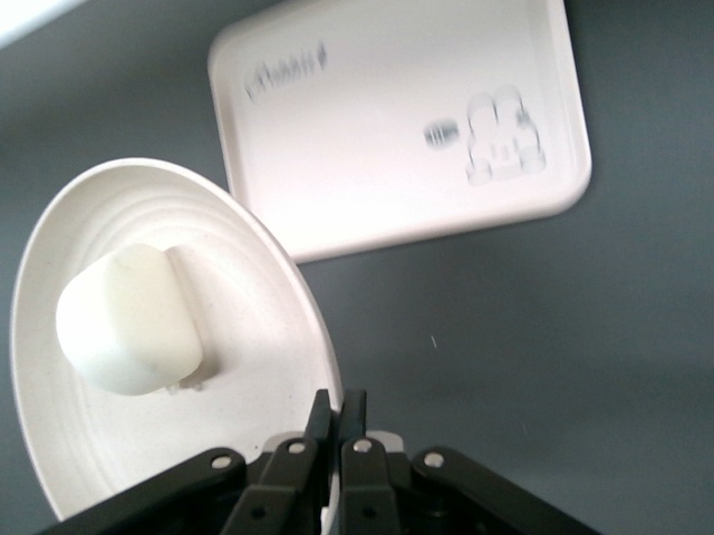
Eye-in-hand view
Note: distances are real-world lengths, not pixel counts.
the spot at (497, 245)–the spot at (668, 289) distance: 4.9 inches
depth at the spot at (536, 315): 13.5 inches
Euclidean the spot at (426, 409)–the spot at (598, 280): 6.9 inches
